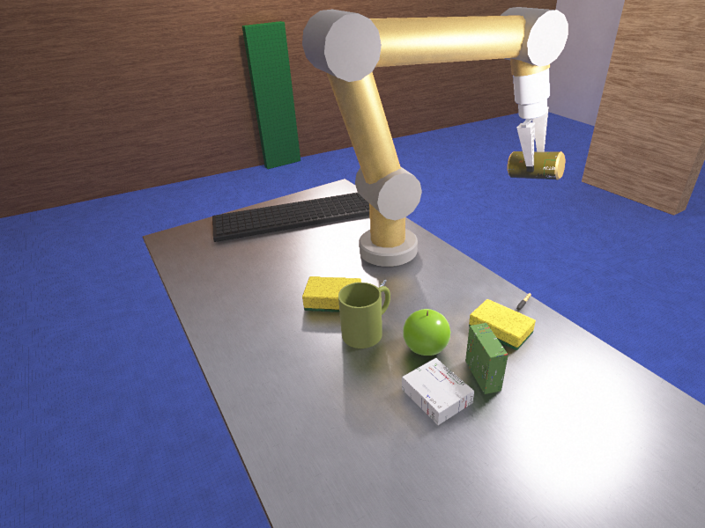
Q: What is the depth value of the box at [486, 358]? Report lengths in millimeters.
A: 696
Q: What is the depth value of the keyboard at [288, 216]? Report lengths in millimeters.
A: 1235
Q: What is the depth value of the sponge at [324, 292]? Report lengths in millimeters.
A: 909
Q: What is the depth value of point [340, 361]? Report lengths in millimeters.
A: 801
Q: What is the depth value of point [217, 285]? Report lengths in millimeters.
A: 1011
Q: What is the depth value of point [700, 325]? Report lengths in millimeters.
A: 1920
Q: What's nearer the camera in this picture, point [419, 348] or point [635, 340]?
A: point [419, 348]
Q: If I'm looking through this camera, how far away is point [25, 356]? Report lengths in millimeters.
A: 1966
